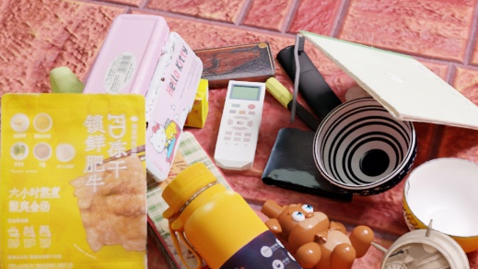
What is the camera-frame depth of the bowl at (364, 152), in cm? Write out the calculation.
Edge pixels: (313, 147), (416, 148)
True span across the view: about 12.4 cm
Span in the image = sqrt((416 - 313)^2 + (148 - 147)^2) = 103 px
Focal length: about 850 px
Distance from the camera = focal length * true span / span in the image = 850 * 12.4 / 103 = 102.3 cm
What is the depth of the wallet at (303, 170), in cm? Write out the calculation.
Edge pixels: (262, 174), (352, 195)
True span across the view: about 11.7 cm
Span in the image = sqrt((352 - 262)^2 + (195 - 174)^2) = 92 px
Distance from the camera = focal length * true span / span in the image = 850 * 11.7 / 92 = 108.1 cm
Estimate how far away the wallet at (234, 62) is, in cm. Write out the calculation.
Edge pixels: (202, 69), (274, 60)
True span across the view: about 10.1 cm
Span in the image = sqrt((274 - 202)^2 + (69 - 60)^2) = 73 px
Distance from the camera = focal length * true span / span in the image = 850 * 10.1 / 73 = 117.6 cm
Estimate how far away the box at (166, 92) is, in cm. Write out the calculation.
Edge pixels: (193, 52), (149, 183)
True span across the view: about 16.9 cm
Span in the image = sqrt((193 - 149)^2 + (183 - 52)^2) = 138 px
Distance from the camera = focal length * true span / span in the image = 850 * 16.9 / 138 = 104.1 cm
